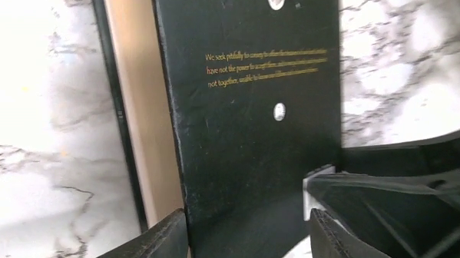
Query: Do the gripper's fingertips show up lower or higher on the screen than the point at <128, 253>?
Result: higher
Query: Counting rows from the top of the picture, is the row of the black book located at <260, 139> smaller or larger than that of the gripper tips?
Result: smaller
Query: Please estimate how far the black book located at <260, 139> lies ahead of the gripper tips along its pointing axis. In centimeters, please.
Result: 4.5 cm
